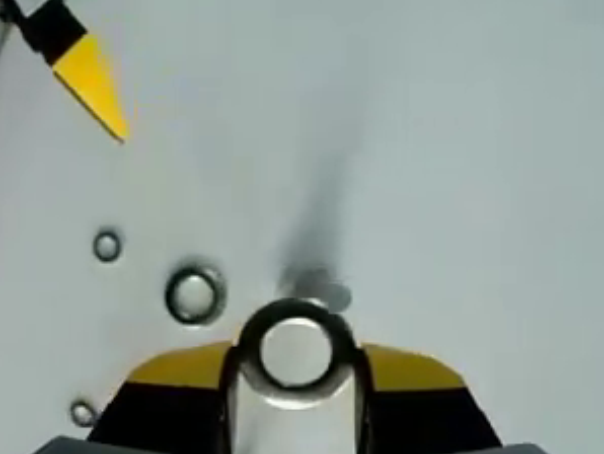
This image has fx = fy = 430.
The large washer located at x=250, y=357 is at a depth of 12.5 centimeters.
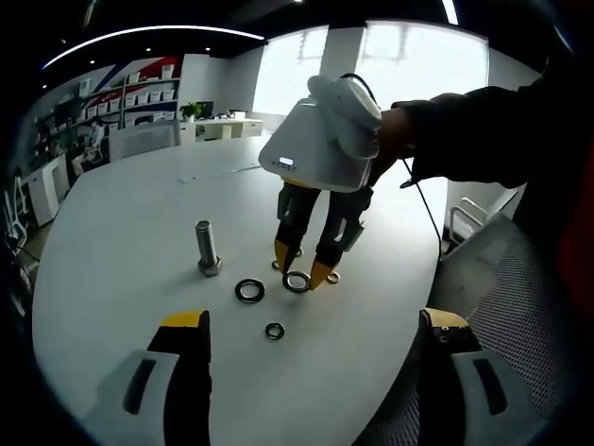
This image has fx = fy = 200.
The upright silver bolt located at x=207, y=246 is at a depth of 21.7 centimeters.
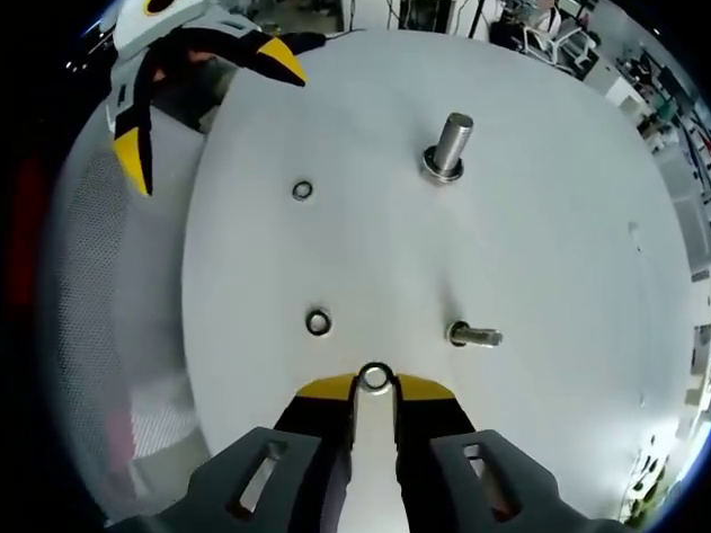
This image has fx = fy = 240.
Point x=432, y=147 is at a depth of 17.8 centimeters.
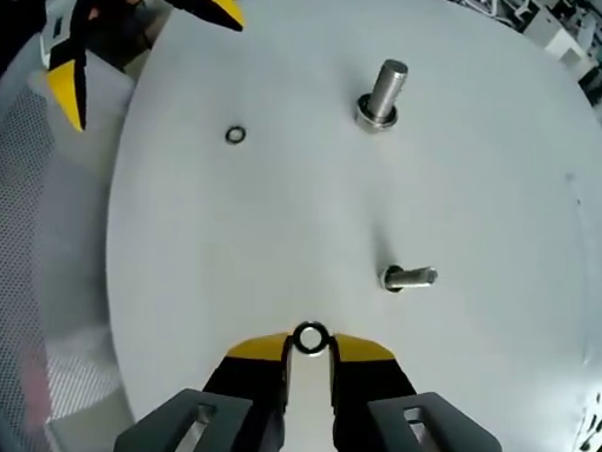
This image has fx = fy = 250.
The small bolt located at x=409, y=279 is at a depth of 13.1 centimeters.
